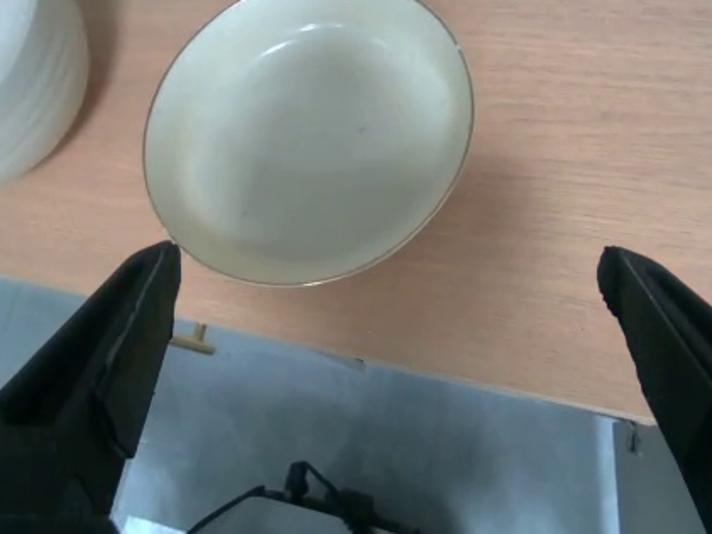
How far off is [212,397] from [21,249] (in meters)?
0.827

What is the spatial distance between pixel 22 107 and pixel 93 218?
63 millimetres

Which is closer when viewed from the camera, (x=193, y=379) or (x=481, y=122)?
(x=481, y=122)

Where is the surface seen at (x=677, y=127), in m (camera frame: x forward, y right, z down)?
(0.239, 0.139, -0.060)

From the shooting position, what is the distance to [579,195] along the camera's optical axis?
0.236 metres

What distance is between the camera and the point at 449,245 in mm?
239

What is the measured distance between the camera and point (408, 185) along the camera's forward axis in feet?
0.836

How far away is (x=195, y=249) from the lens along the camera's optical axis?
0.781 ft

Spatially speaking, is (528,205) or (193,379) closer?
(528,205)

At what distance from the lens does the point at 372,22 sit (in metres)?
0.267

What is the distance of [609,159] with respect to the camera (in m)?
0.240

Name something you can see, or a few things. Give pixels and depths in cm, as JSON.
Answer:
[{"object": "shallow cream dish", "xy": [305, 132], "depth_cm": 26.8}]

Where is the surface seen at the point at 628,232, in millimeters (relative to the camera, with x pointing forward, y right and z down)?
(226, 111, -14)

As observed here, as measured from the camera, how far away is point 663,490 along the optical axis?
2.013 ft

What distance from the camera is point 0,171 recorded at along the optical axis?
0.251 metres

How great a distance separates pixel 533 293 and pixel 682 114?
106 mm

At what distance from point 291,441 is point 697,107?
0.903 meters

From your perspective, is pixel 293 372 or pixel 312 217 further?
pixel 293 372
